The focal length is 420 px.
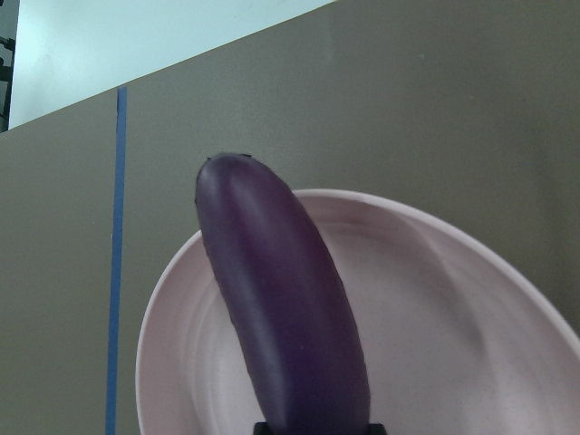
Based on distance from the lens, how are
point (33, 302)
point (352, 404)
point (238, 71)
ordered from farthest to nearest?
point (33, 302), point (238, 71), point (352, 404)

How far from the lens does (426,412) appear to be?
7.15 inches

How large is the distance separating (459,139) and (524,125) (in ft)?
0.085

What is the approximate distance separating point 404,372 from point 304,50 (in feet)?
0.589

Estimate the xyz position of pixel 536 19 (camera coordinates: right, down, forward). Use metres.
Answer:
(0.106, -0.087, 0.181)

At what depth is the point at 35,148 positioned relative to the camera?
0.381 meters

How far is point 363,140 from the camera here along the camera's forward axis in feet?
0.710

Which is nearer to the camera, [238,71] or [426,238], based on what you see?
[426,238]

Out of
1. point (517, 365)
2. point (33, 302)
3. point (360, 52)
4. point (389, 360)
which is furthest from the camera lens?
point (33, 302)

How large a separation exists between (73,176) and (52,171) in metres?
0.033

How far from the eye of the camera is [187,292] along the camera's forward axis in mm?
227

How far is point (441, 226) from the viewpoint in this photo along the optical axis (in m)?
0.171

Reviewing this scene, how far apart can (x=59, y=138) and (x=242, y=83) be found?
0.197 m

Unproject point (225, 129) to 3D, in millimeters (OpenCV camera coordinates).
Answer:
(-41, -57, 267)

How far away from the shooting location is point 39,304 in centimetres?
35.1

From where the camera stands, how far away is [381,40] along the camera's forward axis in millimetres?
218

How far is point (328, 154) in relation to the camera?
0.226 m

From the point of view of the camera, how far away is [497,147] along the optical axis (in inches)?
7.22

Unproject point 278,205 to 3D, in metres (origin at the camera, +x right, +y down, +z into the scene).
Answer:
(-0.003, -0.004, 0.125)

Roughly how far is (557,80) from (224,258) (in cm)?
15.6

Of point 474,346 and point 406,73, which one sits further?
point 406,73

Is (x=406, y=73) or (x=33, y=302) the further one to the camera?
(x=33, y=302)

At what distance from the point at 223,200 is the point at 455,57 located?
14.1 cm
